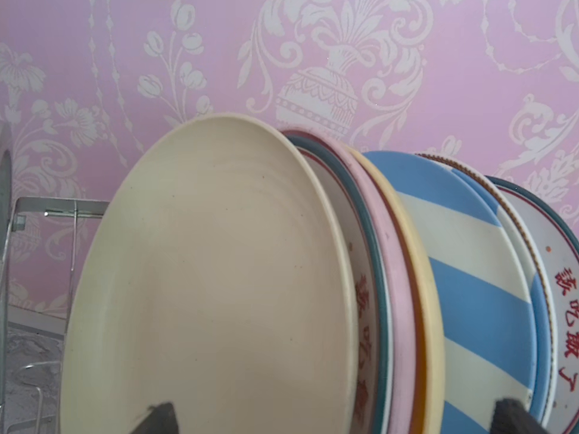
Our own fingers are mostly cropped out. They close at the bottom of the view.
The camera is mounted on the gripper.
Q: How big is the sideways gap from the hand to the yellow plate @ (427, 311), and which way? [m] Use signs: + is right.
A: 0.037
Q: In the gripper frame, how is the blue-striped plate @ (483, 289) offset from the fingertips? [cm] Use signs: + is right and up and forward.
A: 8.2, -5.0, 10.7
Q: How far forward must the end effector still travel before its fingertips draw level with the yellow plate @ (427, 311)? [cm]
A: 5.3
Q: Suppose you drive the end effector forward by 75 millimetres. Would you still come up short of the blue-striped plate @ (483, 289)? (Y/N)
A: Y
